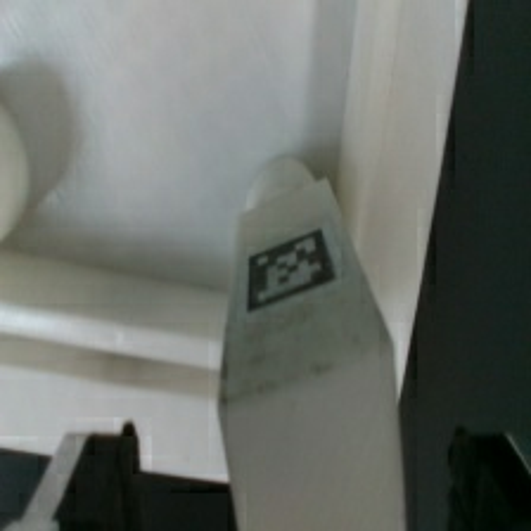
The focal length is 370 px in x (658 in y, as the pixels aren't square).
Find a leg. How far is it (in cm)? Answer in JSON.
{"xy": [290, 273], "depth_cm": 9.1}
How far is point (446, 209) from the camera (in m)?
0.159
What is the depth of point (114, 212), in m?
0.153
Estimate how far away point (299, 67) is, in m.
0.144
